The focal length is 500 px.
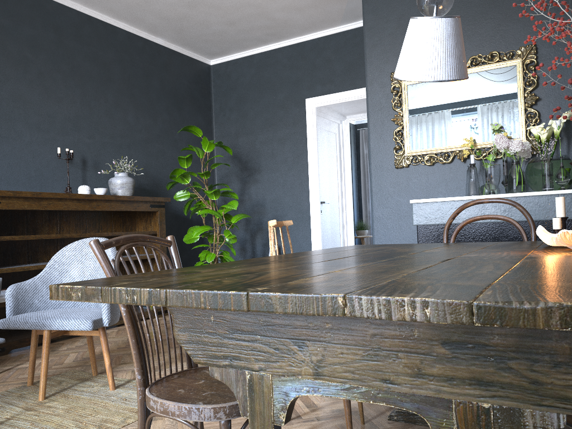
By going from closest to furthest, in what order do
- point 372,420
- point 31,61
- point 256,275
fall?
1. point 256,275
2. point 372,420
3. point 31,61

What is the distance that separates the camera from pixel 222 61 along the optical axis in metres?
6.25

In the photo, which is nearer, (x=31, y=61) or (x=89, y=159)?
(x=31, y=61)

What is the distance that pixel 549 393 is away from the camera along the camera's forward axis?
70 centimetres

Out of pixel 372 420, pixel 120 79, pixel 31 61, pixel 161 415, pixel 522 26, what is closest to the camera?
pixel 161 415

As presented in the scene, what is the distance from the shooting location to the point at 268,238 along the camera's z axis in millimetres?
5946

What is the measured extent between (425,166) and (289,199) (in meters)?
2.20

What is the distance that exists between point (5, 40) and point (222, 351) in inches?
163

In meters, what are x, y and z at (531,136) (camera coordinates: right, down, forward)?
(1.71, -0.60, 3.45)

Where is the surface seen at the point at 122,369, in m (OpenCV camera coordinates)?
(-1.00, 0.90, 3.01)

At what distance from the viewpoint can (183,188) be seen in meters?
5.81

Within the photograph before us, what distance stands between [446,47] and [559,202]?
1283 mm

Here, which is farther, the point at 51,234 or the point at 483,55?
the point at 51,234

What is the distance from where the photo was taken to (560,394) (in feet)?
2.26

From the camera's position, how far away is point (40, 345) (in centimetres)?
379

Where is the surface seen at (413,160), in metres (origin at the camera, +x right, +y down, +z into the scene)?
(1.00, -0.49, 3.91)

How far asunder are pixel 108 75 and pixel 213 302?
475 centimetres

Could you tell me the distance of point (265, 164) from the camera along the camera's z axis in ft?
19.6

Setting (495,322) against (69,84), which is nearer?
(495,322)

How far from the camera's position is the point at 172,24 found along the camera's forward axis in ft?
17.0

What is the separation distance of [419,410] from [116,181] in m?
4.24

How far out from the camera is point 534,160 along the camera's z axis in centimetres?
324

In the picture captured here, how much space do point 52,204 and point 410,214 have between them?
282 cm
